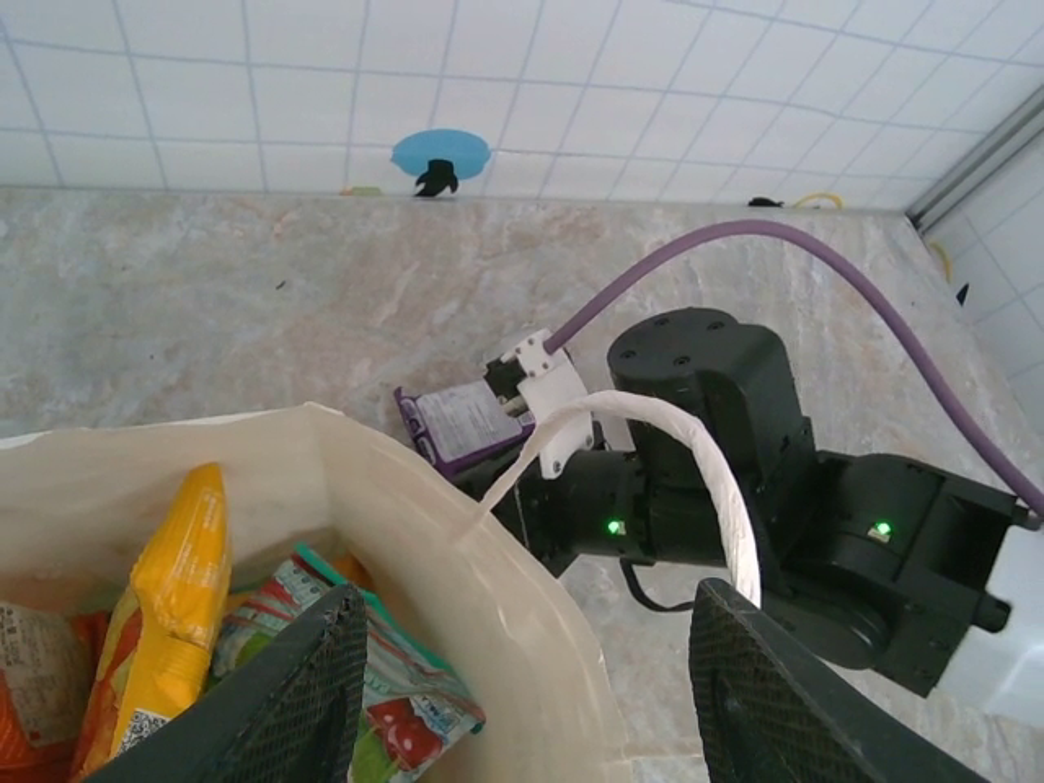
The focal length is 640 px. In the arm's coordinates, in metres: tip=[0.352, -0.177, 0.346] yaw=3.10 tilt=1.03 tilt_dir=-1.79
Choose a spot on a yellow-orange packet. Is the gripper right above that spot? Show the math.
Yellow-orange packet: pixel (165, 620)
Where the gripper would land: (390, 707)
Offset right in the image ≈ -0.079 m
Offset up in the image ≈ 0.019 m
Image right, in the arm's axes = (cos(yaw), sin(yaw)) = (cos(3.10), sin(3.10)) = (-0.999, 0.042)
Image up, in the arm's axes = (-sin(yaw), cos(yaw)) = (-0.042, -0.999)
Move = offset right × image right + offset up × image up = -0.079 × (-0.999, 0.042) + 0.019 × (-0.042, -0.999) = (0.078, -0.022) m
Goal = tip + move = (0.352, -0.177) + (0.078, -0.022) = (0.430, -0.199) m
Length of the move = √(0.078² + (-0.022)²) = 0.081 m
Lined up (within 0.02 m)? 0.081 ≥ 0.02, so no
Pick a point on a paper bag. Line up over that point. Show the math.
Paper bag: pixel (314, 477)
Where the gripper would land: (390, 707)
Offset right in the image ≈ -0.043 m
Offset up in the image ≈ 0.083 m
Image right, in the arm's axes = (cos(yaw), sin(yaw)) = (cos(3.10), sin(3.10)) = (-0.999, 0.042)
Image up, in the arm's axes = (-sin(yaw), cos(yaw)) = (-0.042, -0.999)
Move = offset right × image right + offset up × image up = -0.043 × (-0.999, 0.042) + 0.083 × (-0.042, -0.999) = (0.039, -0.085) m
Goal = tip + move = (0.352, -0.177) + (0.039, -0.085) = (0.391, -0.262) m
Length of the move = √(0.039² + (-0.085)²) = 0.094 m
Lined up before moving (within 0.02 m)? 0.094 ≥ 0.02, so no
